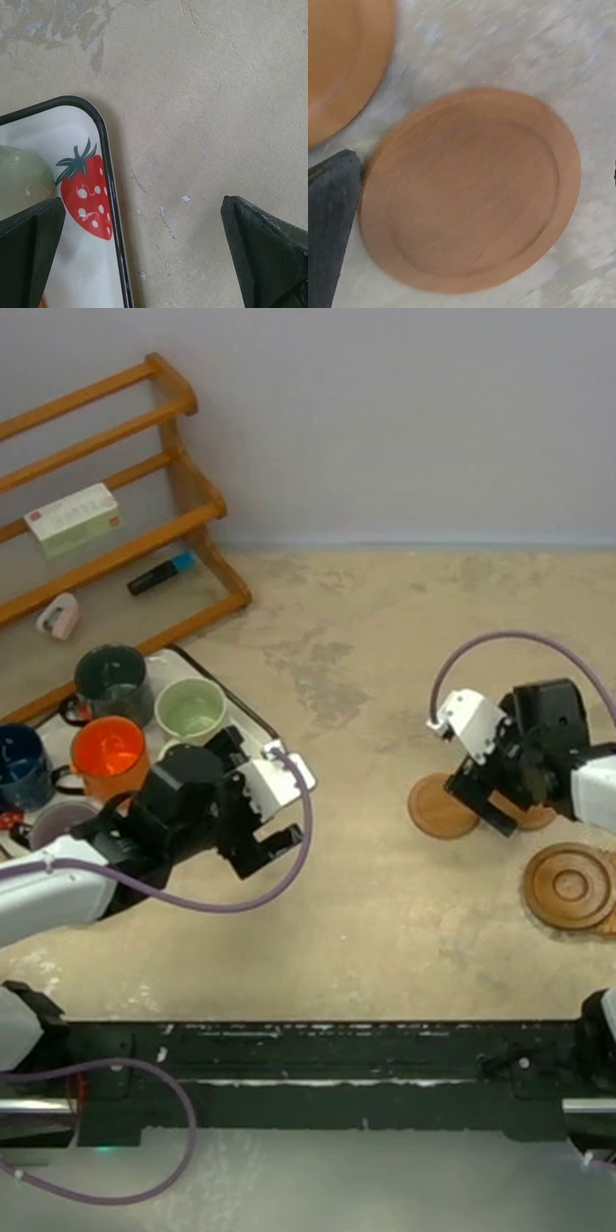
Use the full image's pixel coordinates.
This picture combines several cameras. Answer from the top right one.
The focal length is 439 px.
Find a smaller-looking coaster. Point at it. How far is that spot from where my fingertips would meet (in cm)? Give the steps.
Where the fingertips would meet: at (486, 157), depth ≈ 15.0 cm
Smaller-looking coaster: at (469, 186), depth ≈ 16.8 cm
Ahead = object depth - fingertip depth = 16.8 - 15.0 = 1.8 cm
Right of the fingertips ≈ -0.7 cm
Down from the fingertips ≈ 1.3 cm
Straight-line distance = √(ahead² + right² + down²) = √(1.8² + (-0.7)² + 1.3²) = 2.3 cm
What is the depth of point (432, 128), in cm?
15.5
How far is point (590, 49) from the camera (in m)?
0.169
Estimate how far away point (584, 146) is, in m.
0.186
